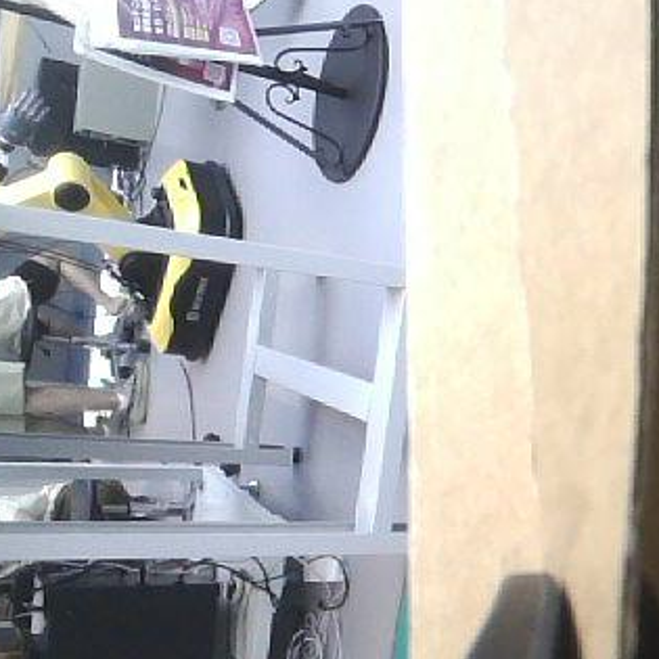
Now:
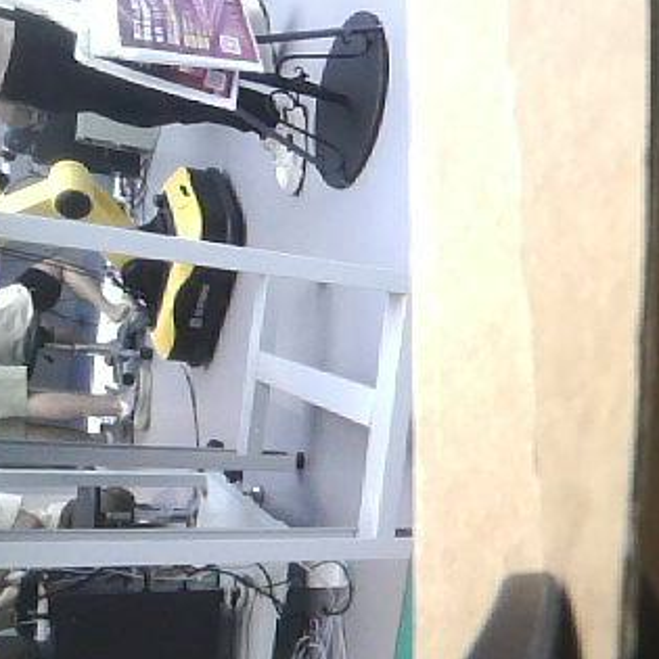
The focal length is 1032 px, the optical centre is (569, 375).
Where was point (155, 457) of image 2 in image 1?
[152, 450]
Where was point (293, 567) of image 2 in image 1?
[290, 562]
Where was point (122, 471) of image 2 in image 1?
[118, 464]
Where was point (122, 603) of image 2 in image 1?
[118, 596]
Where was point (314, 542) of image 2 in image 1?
[311, 537]
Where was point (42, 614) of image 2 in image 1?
[38, 606]
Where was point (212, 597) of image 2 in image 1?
[208, 591]
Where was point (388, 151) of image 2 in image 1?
[386, 146]
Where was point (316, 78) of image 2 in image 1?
[316, 71]
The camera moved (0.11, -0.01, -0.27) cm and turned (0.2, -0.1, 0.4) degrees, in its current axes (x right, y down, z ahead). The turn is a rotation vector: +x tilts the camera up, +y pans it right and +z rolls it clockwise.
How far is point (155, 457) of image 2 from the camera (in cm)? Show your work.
Match in image 1: (152, 450)
Lens distortion: small
With the camera's turn undone = (152, 450) rotated by (-0.2, 0.1, -0.4) degrees = (155, 456)
Disparity in y = 456 - 457 = -1 px, too small to triangulate
Depth: about 293.9 cm
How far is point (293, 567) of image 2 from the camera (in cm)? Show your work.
Match in image 1: (290, 562)
Lens distortion: small
With the camera's turn undone = (290, 562) rotated by (-0.2, 0.1, -0.4) degrees = (293, 568)
Disparity in y = 568 - 567 = 1 px, too small to triangulate
Depth: about 271.2 cm
